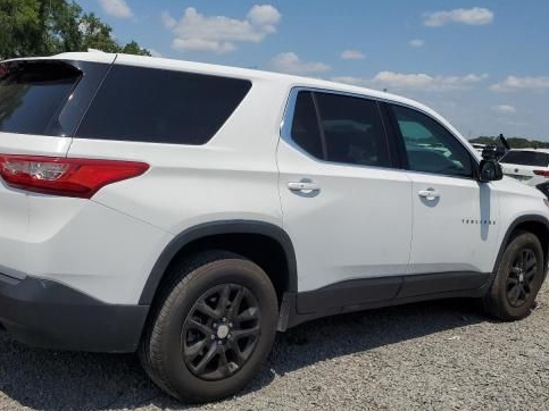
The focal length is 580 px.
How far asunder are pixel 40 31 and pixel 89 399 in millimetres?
40284

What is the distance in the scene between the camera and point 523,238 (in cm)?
516

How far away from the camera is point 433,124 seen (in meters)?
4.55

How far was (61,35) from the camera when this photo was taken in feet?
141

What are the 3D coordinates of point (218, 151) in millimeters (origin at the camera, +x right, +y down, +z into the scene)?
(-299, -288, 3082)

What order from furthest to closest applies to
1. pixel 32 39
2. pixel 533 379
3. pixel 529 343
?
1. pixel 32 39
2. pixel 529 343
3. pixel 533 379

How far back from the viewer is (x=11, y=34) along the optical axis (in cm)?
3403

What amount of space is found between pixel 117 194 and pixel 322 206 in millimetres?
1295

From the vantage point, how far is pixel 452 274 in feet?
14.8

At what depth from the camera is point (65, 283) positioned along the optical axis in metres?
2.61

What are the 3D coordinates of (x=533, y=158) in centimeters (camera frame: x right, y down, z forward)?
(588, -106, 1349)

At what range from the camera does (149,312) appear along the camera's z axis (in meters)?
2.92

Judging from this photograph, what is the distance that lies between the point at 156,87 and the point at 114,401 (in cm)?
171

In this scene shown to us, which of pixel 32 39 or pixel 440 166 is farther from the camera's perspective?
pixel 32 39

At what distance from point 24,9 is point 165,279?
37634 millimetres

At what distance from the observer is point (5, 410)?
287 cm

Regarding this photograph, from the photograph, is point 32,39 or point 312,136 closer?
point 312,136

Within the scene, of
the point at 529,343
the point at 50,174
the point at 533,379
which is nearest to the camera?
the point at 50,174

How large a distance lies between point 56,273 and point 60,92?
91 cm

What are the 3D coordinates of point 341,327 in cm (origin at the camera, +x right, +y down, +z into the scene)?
(53, 98, 460)

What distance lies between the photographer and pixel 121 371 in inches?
135

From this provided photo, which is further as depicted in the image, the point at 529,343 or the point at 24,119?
the point at 529,343

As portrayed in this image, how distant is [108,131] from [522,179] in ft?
38.5
